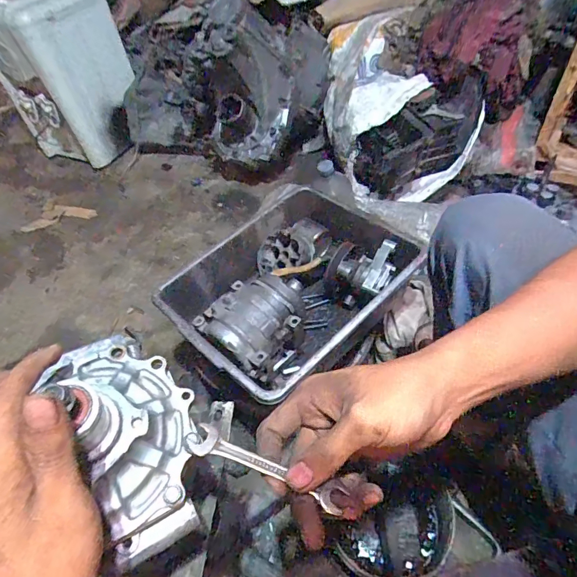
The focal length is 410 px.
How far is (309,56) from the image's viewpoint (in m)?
1.139

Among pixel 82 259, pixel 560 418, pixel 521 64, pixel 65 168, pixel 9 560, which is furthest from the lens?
pixel 65 168

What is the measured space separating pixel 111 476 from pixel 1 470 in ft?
0.195

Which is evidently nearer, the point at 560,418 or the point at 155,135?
the point at 560,418

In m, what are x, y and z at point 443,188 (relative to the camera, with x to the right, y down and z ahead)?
(0.418, -0.270, 1.098)

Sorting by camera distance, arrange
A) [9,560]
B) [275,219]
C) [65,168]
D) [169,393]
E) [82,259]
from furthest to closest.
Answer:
1. [65,168]
2. [82,259]
3. [275,219]
4. [169,393]
5. [9,560]

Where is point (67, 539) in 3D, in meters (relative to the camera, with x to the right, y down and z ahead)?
(-0.097, 0.111, 0.180)

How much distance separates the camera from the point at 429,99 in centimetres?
103.1

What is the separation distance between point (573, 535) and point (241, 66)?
1.103m

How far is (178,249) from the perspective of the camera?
45.28 inches

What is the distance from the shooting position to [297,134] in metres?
1.216

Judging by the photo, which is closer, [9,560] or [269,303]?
[9,560]

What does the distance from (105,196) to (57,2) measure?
0.548 meters

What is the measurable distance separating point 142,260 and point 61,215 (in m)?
0.343

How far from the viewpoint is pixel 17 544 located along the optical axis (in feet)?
0.590

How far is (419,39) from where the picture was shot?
42.37 inches

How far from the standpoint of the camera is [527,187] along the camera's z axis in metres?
1.032

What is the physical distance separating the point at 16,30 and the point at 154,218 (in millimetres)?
622

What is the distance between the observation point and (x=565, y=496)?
39.8 centimetres

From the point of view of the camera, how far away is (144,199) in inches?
51.67

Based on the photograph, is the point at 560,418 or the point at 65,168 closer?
the point at 560,418

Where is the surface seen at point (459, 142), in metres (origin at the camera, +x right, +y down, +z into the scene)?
(0.444, -0.380, 1.061)

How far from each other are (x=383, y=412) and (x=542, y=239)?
2.689 ft
